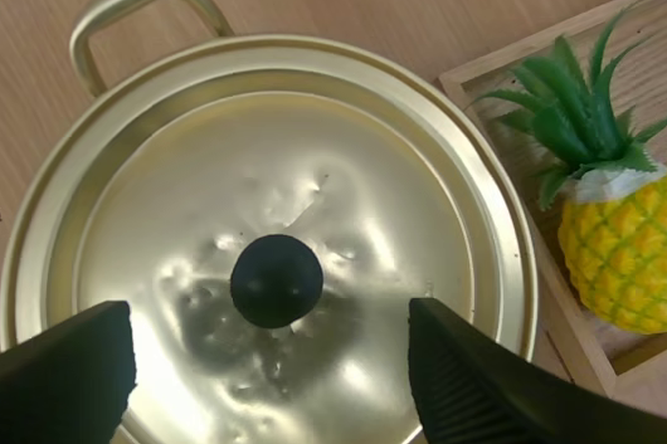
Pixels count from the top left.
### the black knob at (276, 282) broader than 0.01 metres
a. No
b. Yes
b

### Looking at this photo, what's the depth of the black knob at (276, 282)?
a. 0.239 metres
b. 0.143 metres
b

